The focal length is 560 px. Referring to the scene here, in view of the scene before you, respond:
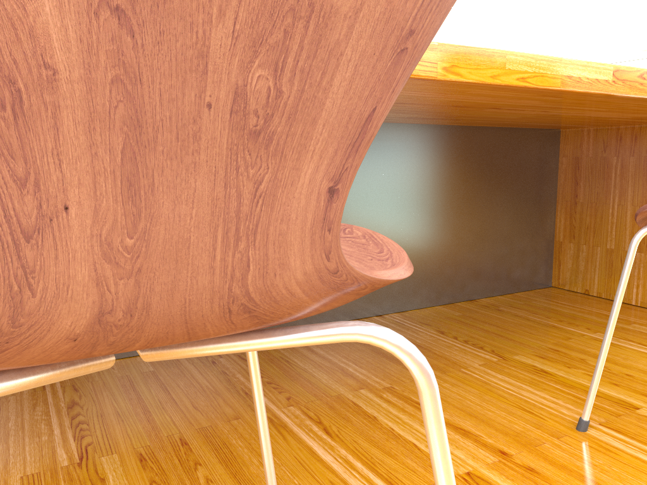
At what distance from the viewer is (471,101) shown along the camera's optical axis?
1.02 m

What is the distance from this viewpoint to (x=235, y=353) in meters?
1.33

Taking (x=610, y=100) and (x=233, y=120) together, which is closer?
(x=233, y=120)

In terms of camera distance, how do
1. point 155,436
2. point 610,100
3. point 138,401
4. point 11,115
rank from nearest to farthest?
point 11,115 < point 155,436 < point 610,100 < point 138,401

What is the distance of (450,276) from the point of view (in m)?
1.77

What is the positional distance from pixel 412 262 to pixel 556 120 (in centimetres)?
56

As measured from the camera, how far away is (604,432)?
94cm

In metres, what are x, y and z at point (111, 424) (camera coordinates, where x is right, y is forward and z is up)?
(-0.37, 0.97, -0.32)

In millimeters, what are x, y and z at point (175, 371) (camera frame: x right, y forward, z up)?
(-322, 1218, -281)

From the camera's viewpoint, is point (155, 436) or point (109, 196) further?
point (155, 436)

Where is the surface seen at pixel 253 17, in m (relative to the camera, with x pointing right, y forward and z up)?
(-0.03, 0.22, 0.09)

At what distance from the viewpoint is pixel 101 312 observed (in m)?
0.23

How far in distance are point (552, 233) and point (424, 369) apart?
6.01 feet

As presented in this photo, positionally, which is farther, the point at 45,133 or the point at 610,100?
the point at 610,100

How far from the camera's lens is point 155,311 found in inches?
9.7

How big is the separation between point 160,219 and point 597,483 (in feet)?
2.64

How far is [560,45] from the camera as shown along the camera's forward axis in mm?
9853

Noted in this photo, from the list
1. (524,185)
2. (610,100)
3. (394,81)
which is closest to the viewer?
(394,81)

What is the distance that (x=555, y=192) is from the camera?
1.96m

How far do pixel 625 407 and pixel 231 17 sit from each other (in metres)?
1.09

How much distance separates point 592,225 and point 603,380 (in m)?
0.83

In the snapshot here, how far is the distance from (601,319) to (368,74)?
1.58 meters

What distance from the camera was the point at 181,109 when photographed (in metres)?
0.22
